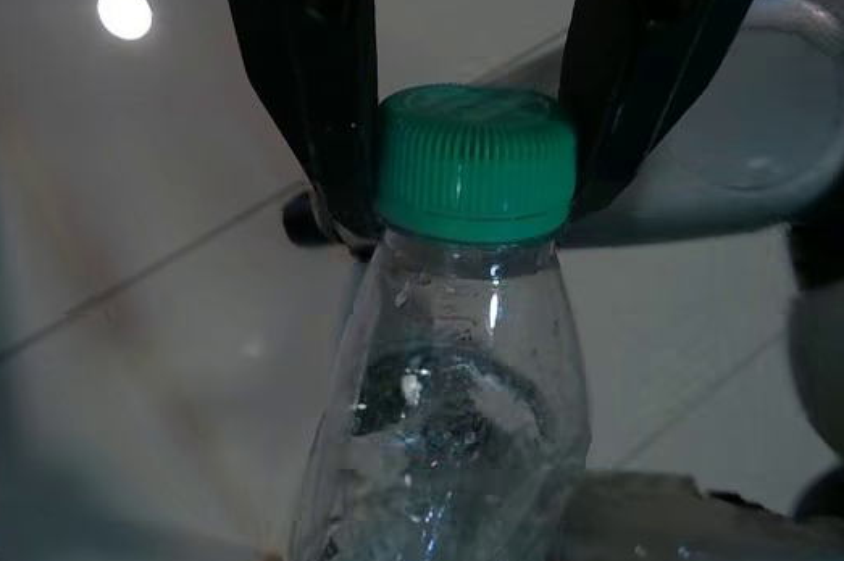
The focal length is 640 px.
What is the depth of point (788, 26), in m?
0.195
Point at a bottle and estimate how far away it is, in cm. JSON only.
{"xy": [472, 232], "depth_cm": 8.4}
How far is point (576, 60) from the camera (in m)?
0.090
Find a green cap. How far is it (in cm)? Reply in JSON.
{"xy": [478, 160], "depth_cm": 8.1}
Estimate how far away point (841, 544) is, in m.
0.121
